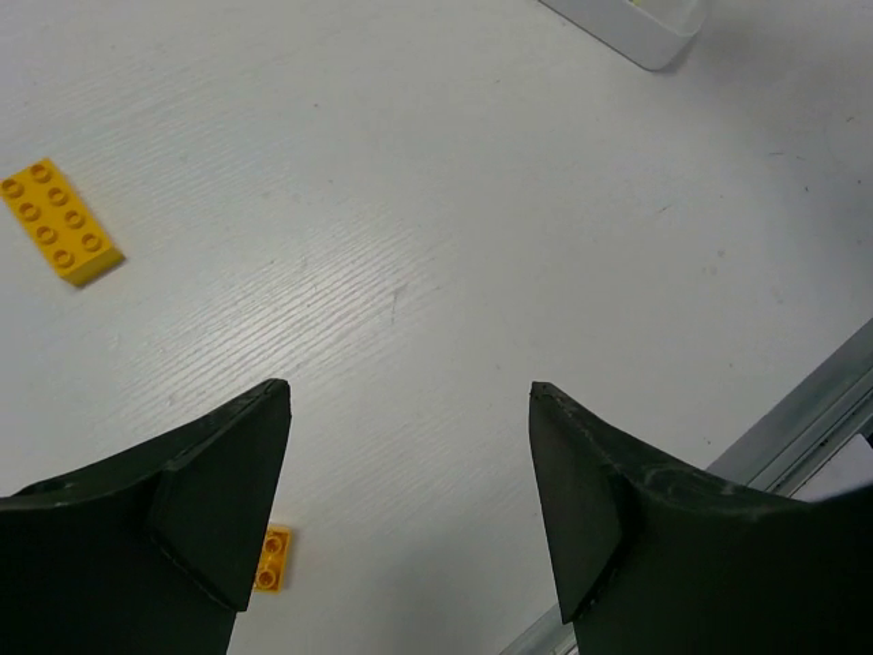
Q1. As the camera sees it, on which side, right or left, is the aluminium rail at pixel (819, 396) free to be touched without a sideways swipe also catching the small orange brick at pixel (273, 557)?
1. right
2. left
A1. 1. right

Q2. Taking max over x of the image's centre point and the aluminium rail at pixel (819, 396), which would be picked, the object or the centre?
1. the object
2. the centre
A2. 1. the object

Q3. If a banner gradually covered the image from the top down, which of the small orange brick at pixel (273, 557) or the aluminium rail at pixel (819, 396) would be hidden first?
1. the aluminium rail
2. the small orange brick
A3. 1. the aluminium rail

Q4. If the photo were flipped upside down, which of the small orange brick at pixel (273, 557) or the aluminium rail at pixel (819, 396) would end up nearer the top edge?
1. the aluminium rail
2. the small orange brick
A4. 2. the small orange brick

